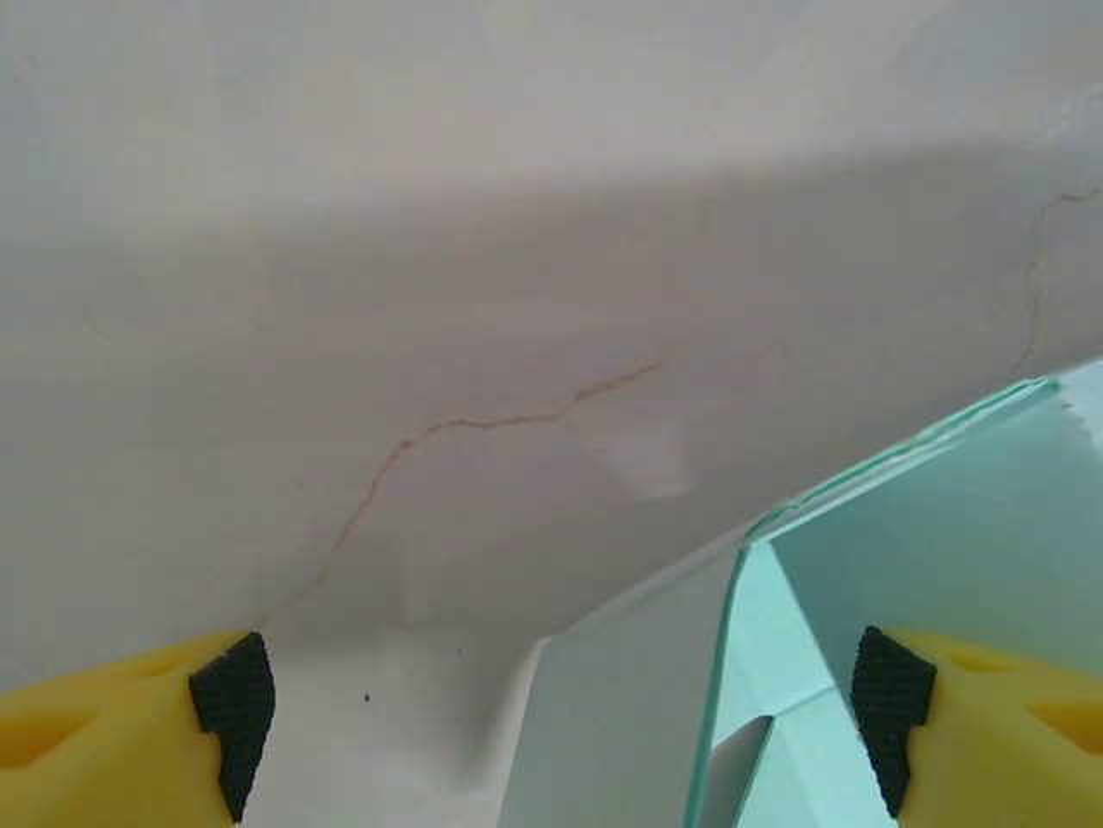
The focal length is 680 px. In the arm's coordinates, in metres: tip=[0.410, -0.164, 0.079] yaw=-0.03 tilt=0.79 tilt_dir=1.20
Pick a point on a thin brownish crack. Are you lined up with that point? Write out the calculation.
Thin brownish crack: pixel (1071, 197)
Going straight down, the gripper lands at: (475, 647)
Offset right in the picture ≈ 0.219 m
Offset up in the picture ≈ 0.152 m
Picture right, in the arm's axes = (cos(yaw), sin(yaw)) = (cos(-0.03), sin(-0.03)) = (1.000, -0.030)
Picture up, in the arm's axes = (-sin(yaw), cos(yaw)) = (0.030, 1.000)
Move = offset right · picture right + offset up · picture up = 0.219 · (1.000, -0.030) + 0.152 · (0.030, 1.000) = (0.224, 0.145) m
Target = tip + move = (0.410, -0.164) + (0.224, 0.145) = (0.634, -0.019) m
Length of the move = √(0.224² + 0.145²) = 0.267 m
Lined up (within 0.02 m)? 0.267 ≥ 0.02, so no
